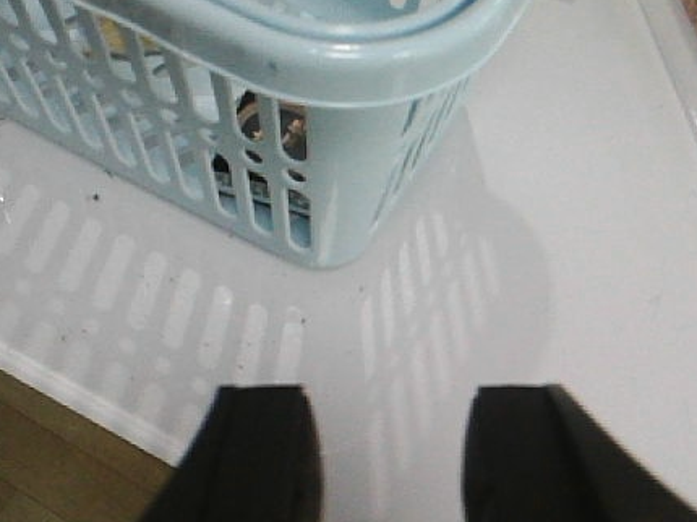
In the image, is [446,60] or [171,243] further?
[171,243]

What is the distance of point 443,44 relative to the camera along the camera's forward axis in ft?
0.737

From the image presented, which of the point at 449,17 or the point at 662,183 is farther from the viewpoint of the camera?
the point at 662,183

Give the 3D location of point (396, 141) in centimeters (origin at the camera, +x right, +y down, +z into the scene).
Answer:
(1.8, -4.5, 29.8)

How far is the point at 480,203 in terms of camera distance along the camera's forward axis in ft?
1.395

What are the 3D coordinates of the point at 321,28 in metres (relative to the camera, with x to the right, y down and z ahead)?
(-0.007, -0.065, 0.222)

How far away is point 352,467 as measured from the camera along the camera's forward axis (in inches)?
13.78

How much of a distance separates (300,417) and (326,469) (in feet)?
0.830

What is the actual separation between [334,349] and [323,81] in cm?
17.9

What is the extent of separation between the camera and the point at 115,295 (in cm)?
38.3

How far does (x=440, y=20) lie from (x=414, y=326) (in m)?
0.187

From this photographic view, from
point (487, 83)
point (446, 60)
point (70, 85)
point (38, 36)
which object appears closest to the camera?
point (446, 60)

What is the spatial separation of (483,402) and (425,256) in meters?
0.295

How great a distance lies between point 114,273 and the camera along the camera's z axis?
0.390m

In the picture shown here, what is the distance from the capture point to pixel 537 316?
39.3 cm

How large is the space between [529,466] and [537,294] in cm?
31.0

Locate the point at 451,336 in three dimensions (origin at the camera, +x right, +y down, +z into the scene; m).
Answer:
(0.050, 0.036, 0.384)

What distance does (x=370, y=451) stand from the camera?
0.354m

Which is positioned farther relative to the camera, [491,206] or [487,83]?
[487,83]

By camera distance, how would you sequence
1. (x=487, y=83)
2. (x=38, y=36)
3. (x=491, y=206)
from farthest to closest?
1. (x=487, y=83)
2. (x=491, y=206)
3. (x=38, y=36)

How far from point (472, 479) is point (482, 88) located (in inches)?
15.45

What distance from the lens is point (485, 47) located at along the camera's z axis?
23.7cm

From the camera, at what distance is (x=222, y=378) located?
1.202 ft
